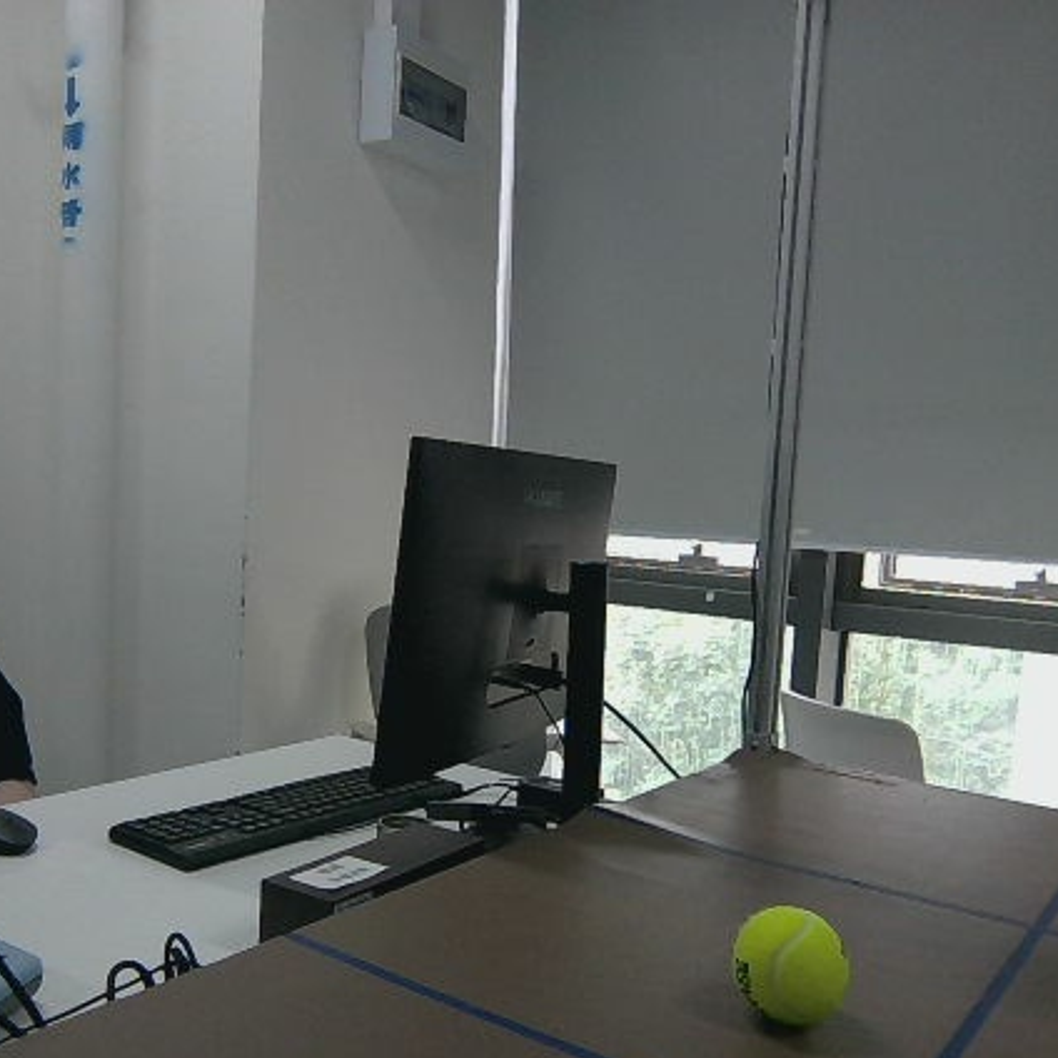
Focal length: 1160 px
| breadth of the yellow-green tennis ball seen at (792, 971) (mm) | 66 |
